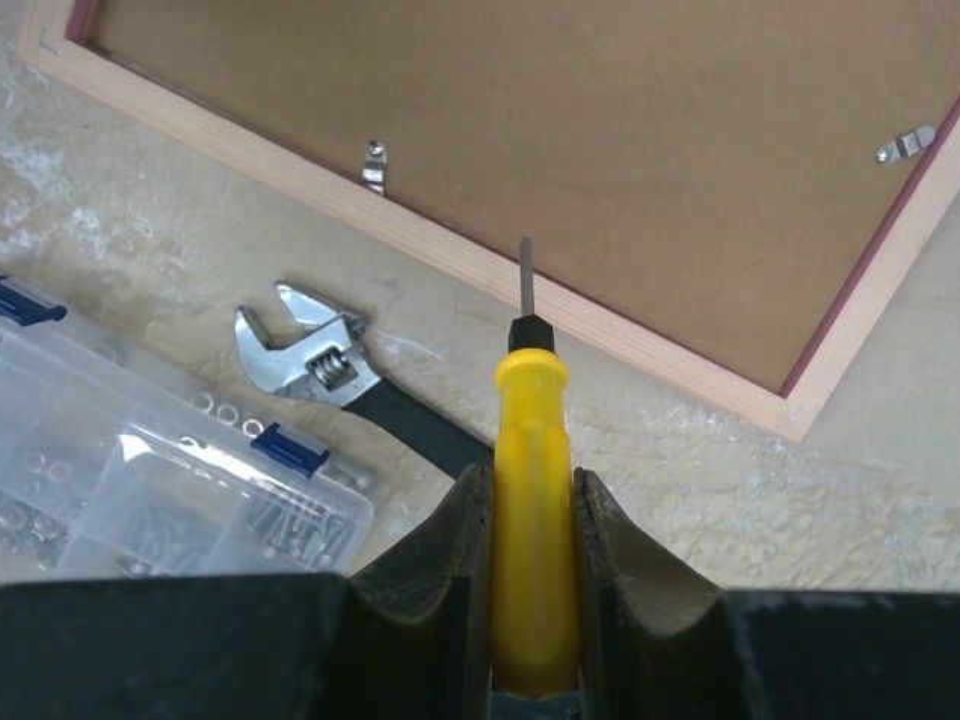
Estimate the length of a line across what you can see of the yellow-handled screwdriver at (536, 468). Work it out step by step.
Actual size ≈ 1.6 cm
Edges: (495, 468), (569, 468)
Apparent size = 569 - 495 = 74 px
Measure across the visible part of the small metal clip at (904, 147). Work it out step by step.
Actual size ≈ 2.5 cm
Edges: (877, 160), (934, 133)
Apparent size = √((934 - 877)² + (160 - 133)²) = 63 px
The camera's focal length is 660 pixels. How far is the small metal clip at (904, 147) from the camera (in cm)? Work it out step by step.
Depth = focal length × actual size / apparent size = 660 × 2.5 / 63 = 26.2 cm
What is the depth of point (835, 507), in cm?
30.4
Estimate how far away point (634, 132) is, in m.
0.255
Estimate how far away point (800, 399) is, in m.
0.290
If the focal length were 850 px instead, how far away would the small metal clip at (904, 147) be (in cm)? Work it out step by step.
Depth = focal length × actual size / apparent size = 850 × 2.5 / 63 = 33.7 cm
